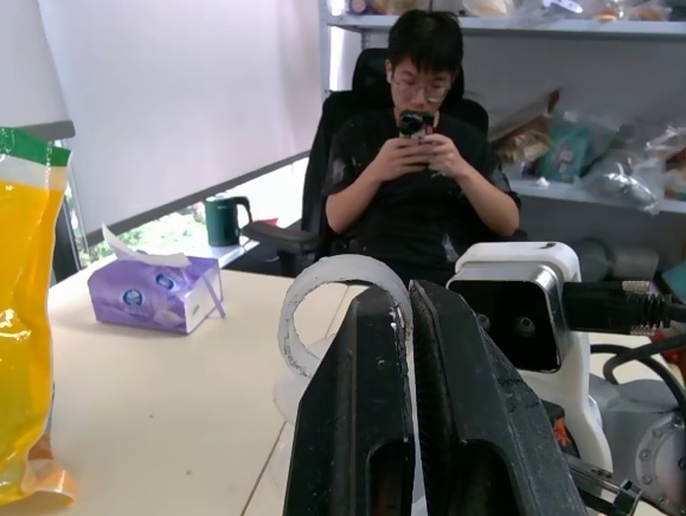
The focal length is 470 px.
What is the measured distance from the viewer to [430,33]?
0.931 metres

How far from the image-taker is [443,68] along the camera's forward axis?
951 mm

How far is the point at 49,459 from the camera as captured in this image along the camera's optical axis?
35.0 cm

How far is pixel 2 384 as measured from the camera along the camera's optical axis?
32.0cm

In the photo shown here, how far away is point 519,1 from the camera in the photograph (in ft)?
4.110

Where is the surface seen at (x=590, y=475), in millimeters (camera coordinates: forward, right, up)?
(146, 80, -70)

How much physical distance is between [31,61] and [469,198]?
2.895ft

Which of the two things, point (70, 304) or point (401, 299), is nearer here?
point (401, 299)

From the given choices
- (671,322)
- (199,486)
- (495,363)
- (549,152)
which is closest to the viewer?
(495,363)

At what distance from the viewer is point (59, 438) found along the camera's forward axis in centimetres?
38.3

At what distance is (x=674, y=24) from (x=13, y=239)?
143.1 centimetres

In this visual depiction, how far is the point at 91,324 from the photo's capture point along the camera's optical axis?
0.550m

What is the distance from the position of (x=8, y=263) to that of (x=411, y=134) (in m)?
0.805

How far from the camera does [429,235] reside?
3.516 ft

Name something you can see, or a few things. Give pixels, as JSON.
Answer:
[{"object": "person", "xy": [421, 178]}]

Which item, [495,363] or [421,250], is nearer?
[495,363]

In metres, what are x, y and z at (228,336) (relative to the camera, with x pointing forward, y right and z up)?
(0.542, -0.132, -0.091)

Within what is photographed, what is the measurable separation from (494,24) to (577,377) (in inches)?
51.30
